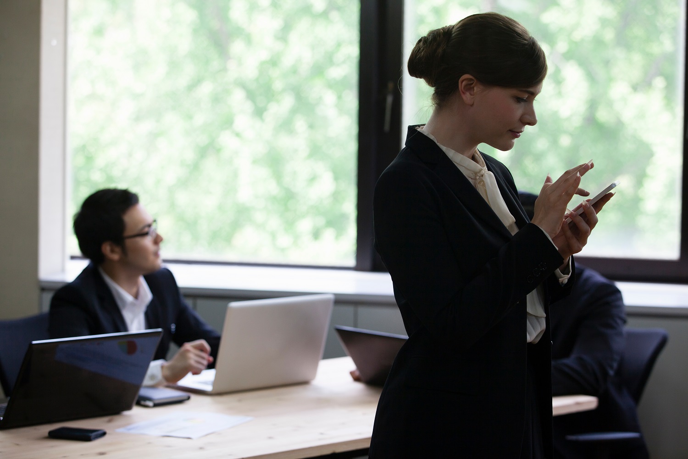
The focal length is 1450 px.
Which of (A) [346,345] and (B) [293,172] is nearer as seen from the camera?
(A) [346,345]

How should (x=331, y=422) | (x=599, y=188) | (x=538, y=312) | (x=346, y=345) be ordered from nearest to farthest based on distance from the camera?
(x=538, y=312)
(x=331, y=422)
(x=346, y=345)
(x=599, y=188)

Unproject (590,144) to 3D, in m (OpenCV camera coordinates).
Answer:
(1.21, -0.42, 7.08)

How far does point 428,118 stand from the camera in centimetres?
274

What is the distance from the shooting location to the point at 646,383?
5.79m

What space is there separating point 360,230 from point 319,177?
0.37m

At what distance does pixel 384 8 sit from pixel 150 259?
2.88 metres

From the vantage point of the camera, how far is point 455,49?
8.13 ft

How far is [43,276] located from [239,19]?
5.81 feet

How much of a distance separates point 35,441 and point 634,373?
8.06ft

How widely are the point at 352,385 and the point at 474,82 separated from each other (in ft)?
7.83

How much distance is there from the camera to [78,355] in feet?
12.0

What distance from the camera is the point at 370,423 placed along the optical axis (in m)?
3.85

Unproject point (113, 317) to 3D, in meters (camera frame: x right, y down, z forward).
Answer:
(-0.78, 0.30, 4.93)

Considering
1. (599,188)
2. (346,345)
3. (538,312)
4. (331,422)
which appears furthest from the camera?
(599,188)

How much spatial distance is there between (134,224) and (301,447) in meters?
2.07

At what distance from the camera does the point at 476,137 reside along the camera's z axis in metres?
2.53

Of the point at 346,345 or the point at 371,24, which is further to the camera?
the point at 371,24

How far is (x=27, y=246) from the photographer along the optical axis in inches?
289

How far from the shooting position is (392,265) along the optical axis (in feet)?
7.75

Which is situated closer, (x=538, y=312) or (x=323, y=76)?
(x=538, y=312)

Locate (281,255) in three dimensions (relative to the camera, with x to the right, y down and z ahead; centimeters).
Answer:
(-35, 15, 809)

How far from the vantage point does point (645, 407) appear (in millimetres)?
6070
